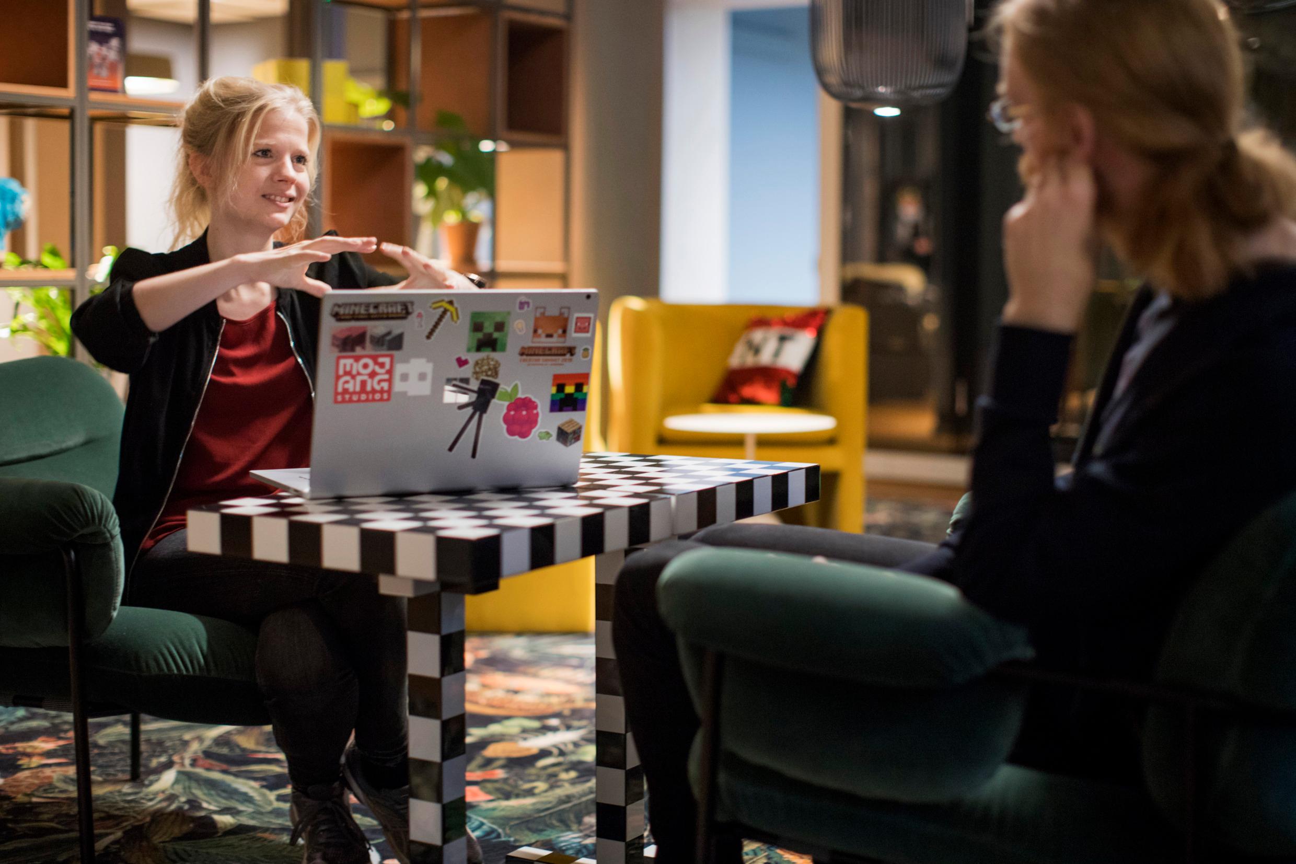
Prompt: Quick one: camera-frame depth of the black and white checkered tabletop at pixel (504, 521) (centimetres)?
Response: 272.9 centimetres.

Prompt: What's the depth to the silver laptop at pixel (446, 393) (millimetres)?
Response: 2829 millimetres.

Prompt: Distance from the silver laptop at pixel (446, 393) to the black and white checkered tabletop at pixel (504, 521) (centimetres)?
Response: 21.6 centimetres.

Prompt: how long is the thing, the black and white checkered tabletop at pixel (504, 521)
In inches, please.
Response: 33.0 inches.

